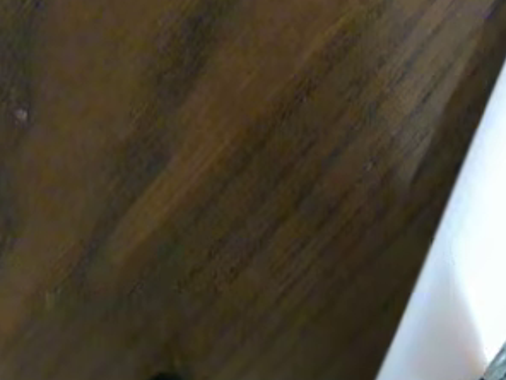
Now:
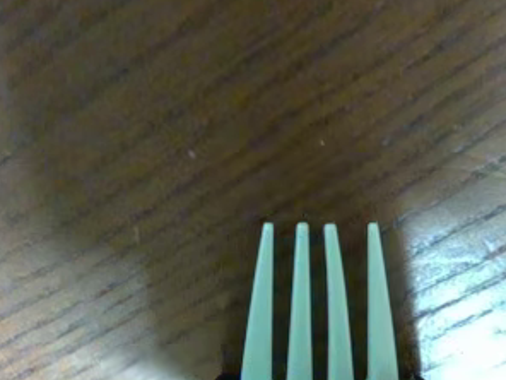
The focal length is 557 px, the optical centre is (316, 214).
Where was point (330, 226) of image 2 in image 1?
moved
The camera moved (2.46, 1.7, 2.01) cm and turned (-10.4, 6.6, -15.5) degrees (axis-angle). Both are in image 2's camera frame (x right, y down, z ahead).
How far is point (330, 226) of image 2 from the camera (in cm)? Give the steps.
In image 1: it moved, so can't triangulate
Depth by eye ≈ 8.2 cm
